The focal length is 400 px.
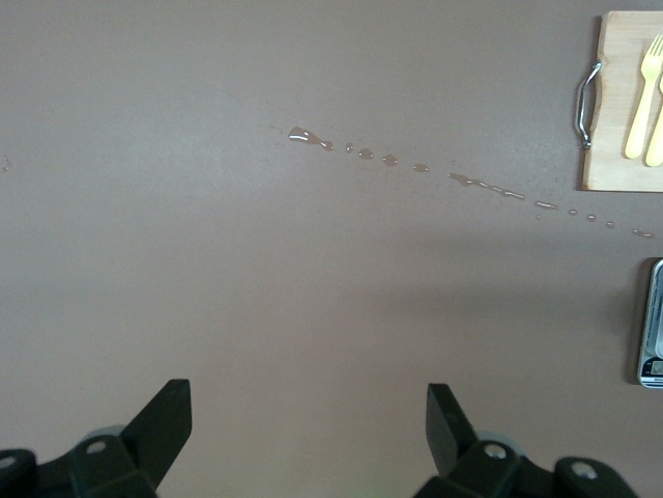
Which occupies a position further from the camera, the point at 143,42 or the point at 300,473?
the point at 300,473

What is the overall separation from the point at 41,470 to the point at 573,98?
68.4 cm

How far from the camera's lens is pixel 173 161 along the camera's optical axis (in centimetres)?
59.2

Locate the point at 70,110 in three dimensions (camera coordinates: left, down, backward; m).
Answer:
(0.386, -0.209, -0.582)

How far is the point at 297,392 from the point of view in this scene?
2.119 feet

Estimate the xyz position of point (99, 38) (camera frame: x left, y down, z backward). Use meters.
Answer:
(0.334, -0.305, -0.566)

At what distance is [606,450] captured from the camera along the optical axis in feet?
2.14

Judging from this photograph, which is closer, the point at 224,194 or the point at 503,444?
the point at 503,444

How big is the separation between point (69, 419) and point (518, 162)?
0.82m

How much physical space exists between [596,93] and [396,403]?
54.6 cm

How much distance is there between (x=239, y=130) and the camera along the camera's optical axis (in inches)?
22.97

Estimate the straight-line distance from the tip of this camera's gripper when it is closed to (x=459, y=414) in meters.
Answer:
0.06

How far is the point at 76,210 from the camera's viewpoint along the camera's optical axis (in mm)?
605

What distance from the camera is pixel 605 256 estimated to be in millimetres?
604

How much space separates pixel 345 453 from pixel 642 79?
2.336 ft

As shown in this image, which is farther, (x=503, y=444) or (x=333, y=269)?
(x=333, y=269)

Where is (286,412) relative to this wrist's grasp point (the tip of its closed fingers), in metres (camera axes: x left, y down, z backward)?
(0.068, 0.196, -0.487)

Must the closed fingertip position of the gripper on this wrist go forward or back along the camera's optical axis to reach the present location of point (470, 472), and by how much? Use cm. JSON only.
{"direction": "back", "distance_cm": 6.6}

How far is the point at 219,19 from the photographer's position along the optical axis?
560 millimetres

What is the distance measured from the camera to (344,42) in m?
0.56

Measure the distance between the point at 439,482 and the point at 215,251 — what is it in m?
0.56

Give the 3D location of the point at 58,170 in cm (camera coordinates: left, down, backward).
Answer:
(41.4, -12.4, -59.6)

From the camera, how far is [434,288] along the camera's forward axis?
61.6 centimetres

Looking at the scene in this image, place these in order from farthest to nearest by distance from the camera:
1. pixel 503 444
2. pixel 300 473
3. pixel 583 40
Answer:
1. pixel 300 473
2. pixel 583 40
3. pixel 503 444

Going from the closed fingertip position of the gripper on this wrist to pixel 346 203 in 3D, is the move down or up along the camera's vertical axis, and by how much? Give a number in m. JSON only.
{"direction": "up", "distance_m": 0.136}

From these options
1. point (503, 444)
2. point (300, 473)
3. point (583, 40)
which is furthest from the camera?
point (300, 473)

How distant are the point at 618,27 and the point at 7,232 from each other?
93.6 centimetres
